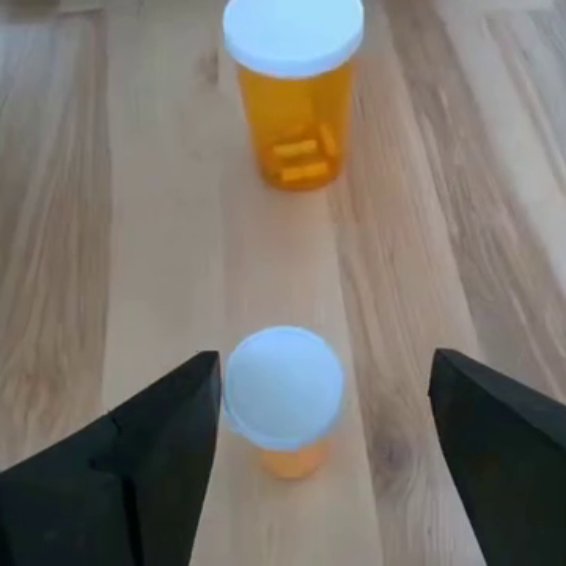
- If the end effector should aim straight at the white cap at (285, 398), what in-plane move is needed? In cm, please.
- Left by 1.0 cm, down by 0.5 cm
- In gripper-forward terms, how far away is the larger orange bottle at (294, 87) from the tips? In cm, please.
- 8.1 cm
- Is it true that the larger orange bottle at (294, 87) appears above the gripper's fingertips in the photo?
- Yes
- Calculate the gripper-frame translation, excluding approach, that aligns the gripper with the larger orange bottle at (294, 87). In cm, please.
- Left by 0.7 cm, up by 5.8 cm
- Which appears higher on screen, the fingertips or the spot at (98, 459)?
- The fingertips
